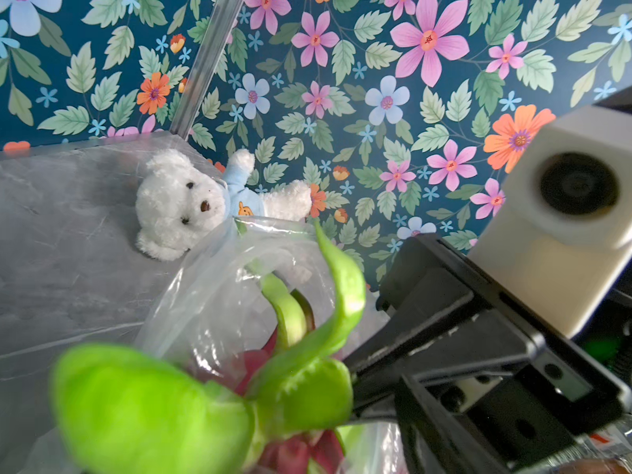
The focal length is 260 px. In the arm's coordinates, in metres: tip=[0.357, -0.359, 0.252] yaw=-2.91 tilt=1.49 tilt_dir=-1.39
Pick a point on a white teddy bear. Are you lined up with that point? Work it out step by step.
White teddy bear: at (179, 206)
Spot straight below the gripper: below the image
Offset right in the image ≈ -0.103 m
Offset up in the image ≈ 0.271 m
Image right, in the arm's axes = (cos(yaw), sin(yaw)) = (cos(-2.91), sin(-2.91)) = (-0.973, -0.230)
Image up, in the arm's axes = (-sin(yaw), cos(yaw)) = (0.230, -0.973)
Move = offset right * image right + offset up * image up = -0.103 * (-0.973, -0.230) + 0.271 * (0.230, -0.973) = (0.163, -0.240) m
Goal = tip + move = (0.357, -0.359) + (0.163, -0.240) = (0.520, -0.599) m
Distance to move = sqrt(0.163^2 + (-0.240)^2) = 0.290 m
Lined up (within 0.02 m)? 0.290 >= 0.02, so no
